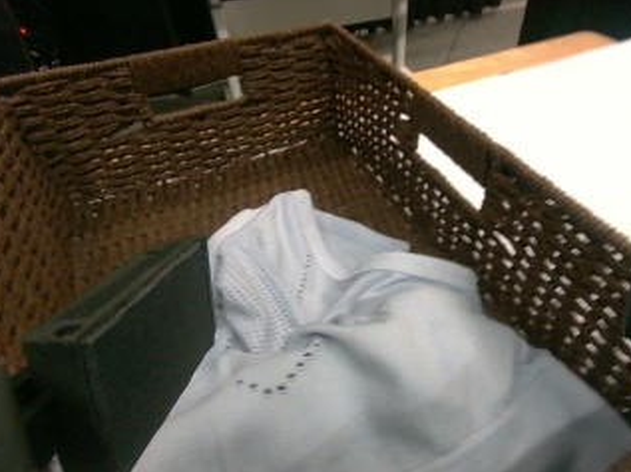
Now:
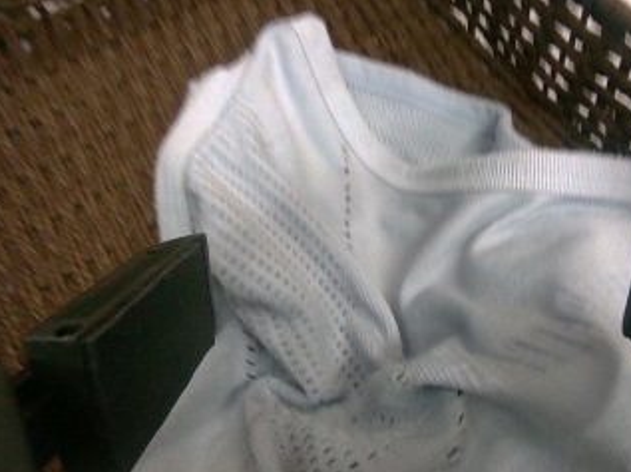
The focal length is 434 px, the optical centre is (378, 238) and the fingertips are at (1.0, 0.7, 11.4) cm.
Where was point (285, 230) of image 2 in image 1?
[262, 282]
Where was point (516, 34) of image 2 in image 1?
[421, 207]
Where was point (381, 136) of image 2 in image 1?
[333, 254]
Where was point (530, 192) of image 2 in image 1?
[391, 271]
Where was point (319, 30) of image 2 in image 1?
[305, 197]
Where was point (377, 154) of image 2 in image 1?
[328, 262]
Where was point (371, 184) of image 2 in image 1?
[322, 278]
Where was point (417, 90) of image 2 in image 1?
[361, 233]
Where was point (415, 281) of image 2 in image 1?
[327, 317]
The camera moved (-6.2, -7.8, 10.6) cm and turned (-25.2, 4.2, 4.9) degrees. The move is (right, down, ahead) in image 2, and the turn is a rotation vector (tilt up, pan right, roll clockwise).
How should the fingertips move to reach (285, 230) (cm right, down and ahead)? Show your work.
Match in image 1: (262, 282)
Lens distortion: small
With the camera's turn undone = (262, 282) rotated by (25.2, -4.2, -4.9) degrees = (216, 96)
Disparity in y = 96 − 230 = -134 px
Pixels from centre = 96 − 238 = -142 px
Depth = (focal length × move down − pixels from centre × move ahead) ÷ disparity = (434 × (-7.8) − (-142) × 10.6) ÷ (-134) = (-3385.2 − (-1505.2)) ÷ (-134) = -1880 ÷ (-134) = 14.0 cm
Right of the camera = (x − centre x) × depth ÷ focal length = (285 − 378) × 14.0 ÷ 434 = -3.0 cm
Down from the camera = (y − centre y) × depth ÷ focal length = (230 − 238) × 14.0 ÷ 434 = -0.3 cm
Offset = (right, down, depth) − fingertips = (-3.0, -0.3, 14.0) − (1.0, 0.7, 11.4) = (-4.0, -1.0, 2.6) cm
Between the fingers? no
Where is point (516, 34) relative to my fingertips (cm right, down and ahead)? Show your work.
Match in image 1: (421, 207)
Lens distortion: small
With the camera's turn undone = (421, 207) rotated by (25.2, -4.2, -4.9) degrees = (380, -7)
Disparity in x = 380 − 516 = -136 px
Pixels from centre = 380 − 378 = 2 px
Depth = (focal length × move right − pixels from centre × move ahead) ÷ disparity = (434 × (-6.2) − 2 × 10.6) ÷ (-136) = (-2690.8 − 21.2) ÷ (-136) = -2712 ÷ (-136) = 19.9 cm
Right of the camera = (x − centre x) × depth ÷ focal length = (516 − 378) × 19.9 ÷ 434 = 6.3 cm
Down from the camera = (y − centre y) × depth ÷ focal length = (34 − 238) × 19.9 ÷ 434 = -9.4 cm
Offset = (right, down, depth) − fingertips = (6.3, -9.4, 19.9) − (1.0, 0.7, 11.4) = (5.3, -10.1, 8.5) cm
Between the fingers? no
